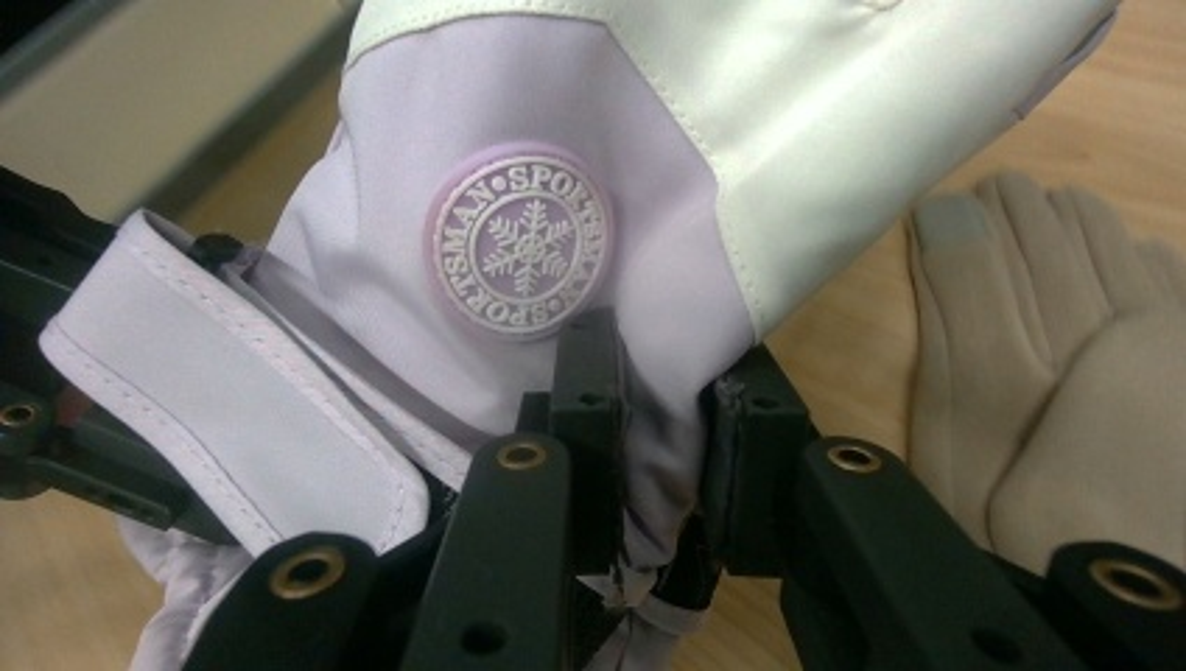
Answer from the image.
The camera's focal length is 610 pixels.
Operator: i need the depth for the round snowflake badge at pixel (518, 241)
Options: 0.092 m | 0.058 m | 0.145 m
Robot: 0.092 m
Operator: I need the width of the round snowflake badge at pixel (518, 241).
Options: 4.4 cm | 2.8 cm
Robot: 2.8 cm
